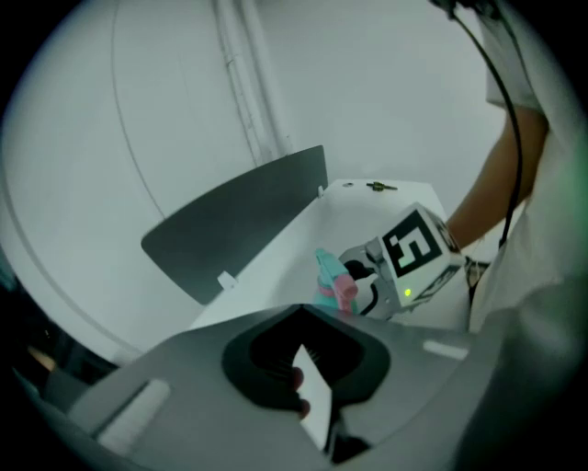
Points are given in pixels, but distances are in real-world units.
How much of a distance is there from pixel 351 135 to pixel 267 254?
0.773 meters

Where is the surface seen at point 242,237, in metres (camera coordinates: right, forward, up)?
(-0.153, 0.379, -0.007)

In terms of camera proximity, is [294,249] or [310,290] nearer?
[310,290]

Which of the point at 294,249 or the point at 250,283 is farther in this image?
the point at 294,249

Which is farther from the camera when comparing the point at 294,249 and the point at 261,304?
the point at 294,249

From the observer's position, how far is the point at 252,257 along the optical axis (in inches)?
16.65

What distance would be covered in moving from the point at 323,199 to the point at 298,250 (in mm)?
350

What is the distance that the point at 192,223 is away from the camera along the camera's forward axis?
0.259m

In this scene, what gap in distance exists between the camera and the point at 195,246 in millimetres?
272

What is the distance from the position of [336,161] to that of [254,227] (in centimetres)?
69.5

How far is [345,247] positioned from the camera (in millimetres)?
379

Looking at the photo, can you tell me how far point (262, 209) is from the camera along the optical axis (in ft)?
1.376

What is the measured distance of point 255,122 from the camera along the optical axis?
1.644 ft

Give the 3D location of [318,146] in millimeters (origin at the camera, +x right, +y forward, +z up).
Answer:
(108, 594, 426)

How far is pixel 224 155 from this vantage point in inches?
20.33

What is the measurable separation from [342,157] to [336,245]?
0.641 meters

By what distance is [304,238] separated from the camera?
18.03 inches
